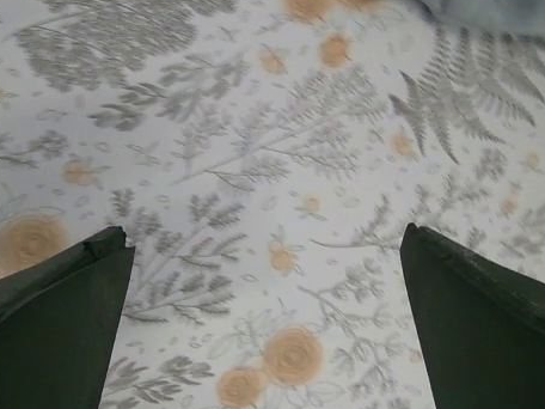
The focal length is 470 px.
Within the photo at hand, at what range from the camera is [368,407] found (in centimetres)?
33.1

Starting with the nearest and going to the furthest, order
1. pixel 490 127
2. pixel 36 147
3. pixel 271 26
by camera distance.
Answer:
pixel 36 147 < pixel 271 26 < pixel 490 127

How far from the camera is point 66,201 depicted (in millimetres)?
289

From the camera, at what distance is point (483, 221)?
0.34 metres

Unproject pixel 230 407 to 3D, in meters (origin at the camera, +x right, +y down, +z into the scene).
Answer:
(-0.028, 0.132, 0.313)

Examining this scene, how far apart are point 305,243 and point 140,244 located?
0.354 feet

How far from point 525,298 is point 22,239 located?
0.28 metres

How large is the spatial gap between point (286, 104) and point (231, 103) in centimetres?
3.7

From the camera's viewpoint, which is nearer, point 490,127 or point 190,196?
point 190,196

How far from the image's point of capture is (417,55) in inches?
13.02

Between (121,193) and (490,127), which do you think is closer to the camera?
(121,193)

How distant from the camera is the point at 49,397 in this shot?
0.316 ft

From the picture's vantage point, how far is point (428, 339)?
12.7cm

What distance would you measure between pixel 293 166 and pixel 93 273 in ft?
0.69

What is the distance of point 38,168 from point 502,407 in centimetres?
27.7

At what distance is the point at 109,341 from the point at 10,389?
51 millimetres

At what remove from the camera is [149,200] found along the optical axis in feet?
0.98

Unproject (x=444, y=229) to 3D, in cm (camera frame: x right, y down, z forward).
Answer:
(12.4, 1.7, 33.9)

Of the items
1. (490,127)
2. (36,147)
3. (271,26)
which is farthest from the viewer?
(490,127)

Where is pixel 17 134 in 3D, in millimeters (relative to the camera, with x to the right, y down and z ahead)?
(-155, -43, 282)

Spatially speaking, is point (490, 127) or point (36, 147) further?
point (490, 127)

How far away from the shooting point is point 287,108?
31.4cm

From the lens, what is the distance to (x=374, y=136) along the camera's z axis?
326 millimetres
